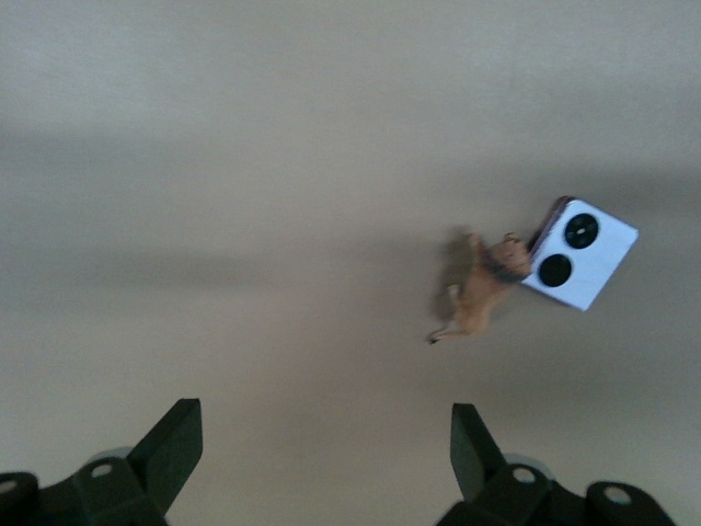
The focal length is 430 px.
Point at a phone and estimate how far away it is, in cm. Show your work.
Pixel: (581, 246)
Edge pixels: (549, 295), (602, 210)
Apparent size = sqrt((602 - 549)^2 + (295 - 210)^2) = 100 px
Physical size: about 8.4 cm
Distance = focal length * physical size / apparent size = 430 * 8.4 / 100 = 36.1 cm
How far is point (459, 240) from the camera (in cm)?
37.6
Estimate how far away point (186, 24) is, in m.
0.312
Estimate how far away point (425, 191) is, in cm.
36.0
